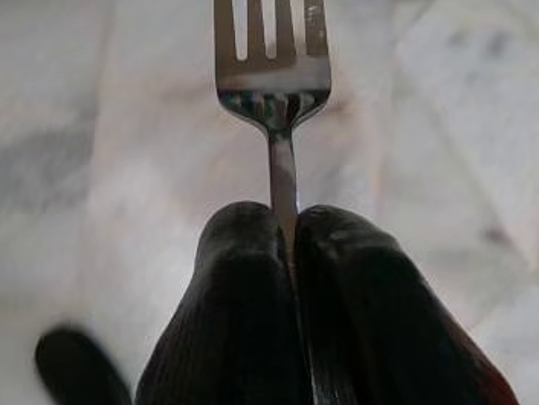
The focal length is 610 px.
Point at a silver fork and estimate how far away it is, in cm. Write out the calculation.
Pixel: (275, 90)
Opposite edges: (217, 84), (330, 72)
Size in the image = √((330 − 217)² + (84 − 72)²) = 114 px
True size ≈ 2.3 cm
Depth = focal length × true size ÷ size in the image = 610 × 2.3 ÷ 114 = 12.3 cm
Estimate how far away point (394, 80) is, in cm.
71.3
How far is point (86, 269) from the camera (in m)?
0.63
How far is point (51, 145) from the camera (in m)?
0.64
